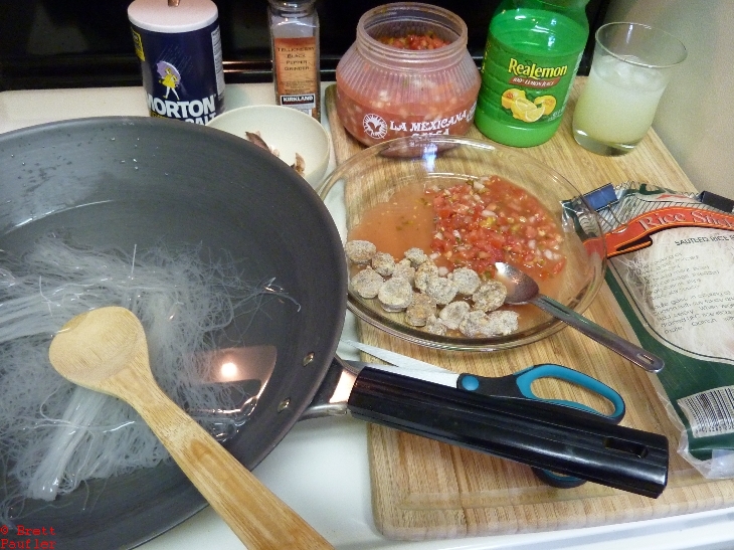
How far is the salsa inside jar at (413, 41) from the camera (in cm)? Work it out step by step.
Opposite edges: (380, 42), (447, 42)
Real span across the line of sight: about 9.7 cm
Apparent span = 447 - 380 = 67 px
Focal length: about 550 px
Depth = focal length * real span / apparent span = 550 * 9.7 / 67 = 79.6 cm
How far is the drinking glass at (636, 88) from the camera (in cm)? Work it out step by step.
Opposite edges: (647, 25), (604, 154)
Real span across the line of sight: about 19.7 cm
Apparent span = sqrt((647 - 604)^2 + (154 - 25)^2) = 136 px
Depth = focal length * real span / apparent span = 550 * 19.7 / 136 = 79.7 cm
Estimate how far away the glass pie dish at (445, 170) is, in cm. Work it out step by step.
Opposite edges: (348, 233), (600, 233)
Real span across the line of sight: about 33.4 cm
Apparent span = 600 - 348 = 252 px
Depth = focal length * real span / apparent span = 550 * 33.4 / 252 = 72.9 cm
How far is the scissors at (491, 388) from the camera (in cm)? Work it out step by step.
Opposite edges: (343, 339), (584, 484)
Real span across the line of sight: about 25.6 cm
Apparent span = sqrt((584 - 343)^2 + (484 - 339)^2) = 281 px
Depth = focal length * real span / apparent span = 550 * 25.6 / 281 = 50.1 cm
